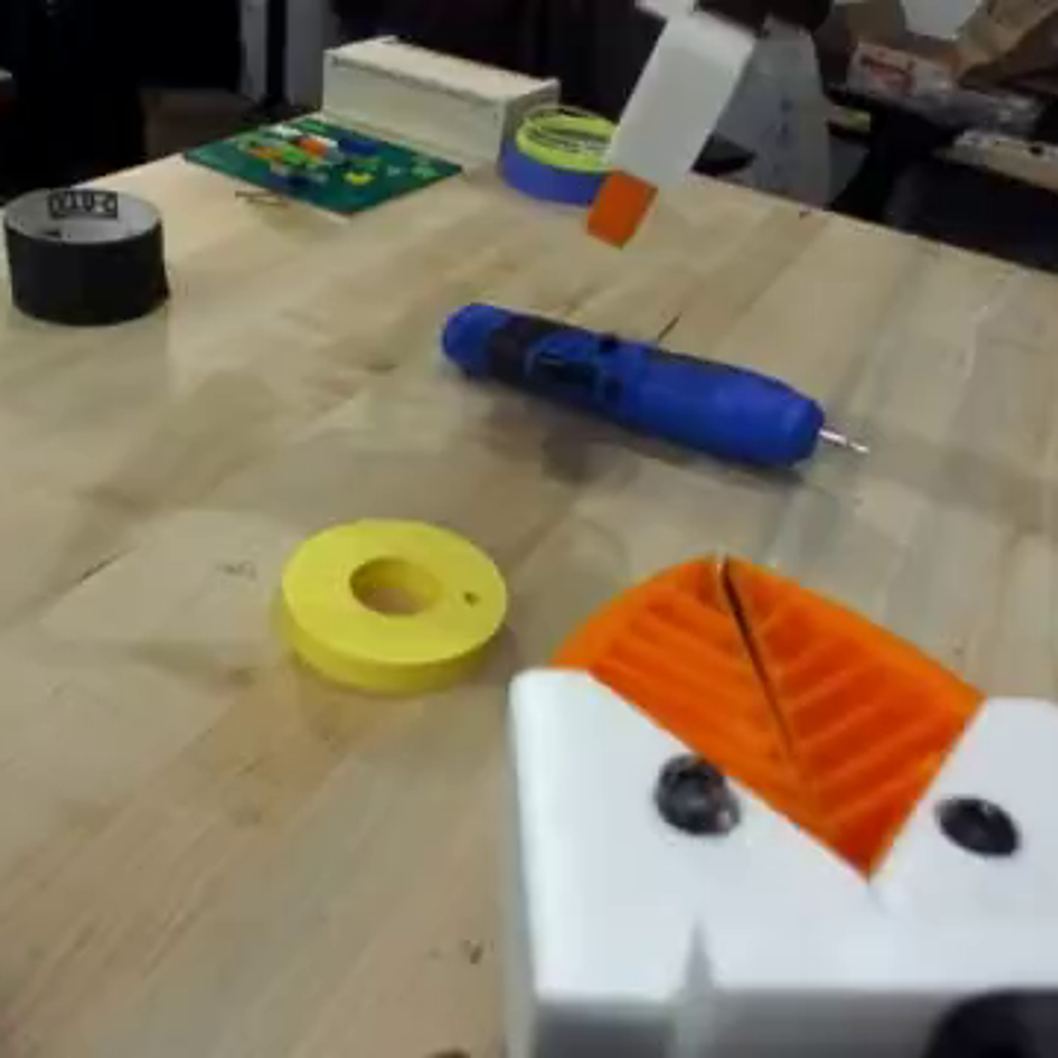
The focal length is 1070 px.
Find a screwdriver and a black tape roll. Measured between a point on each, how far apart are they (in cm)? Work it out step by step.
Screwdriver: at (721, 409), depth ≈ 54.1 cm
Black tape roll: at (80, 233), depth ≈ 58.9 cm
Gap across the image ≈ 35.6 cm
Depth gap = 58.9 − 54.1 = 4.8 cm
Total distance = √(gap across the image² + depth gap²) = √(35.6² + 4.8²) = 35.9 cm
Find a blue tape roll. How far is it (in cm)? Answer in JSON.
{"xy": [559, 186], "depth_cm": 86.3}
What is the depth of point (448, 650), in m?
0.398
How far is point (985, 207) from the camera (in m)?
1.844
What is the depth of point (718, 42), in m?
0.380
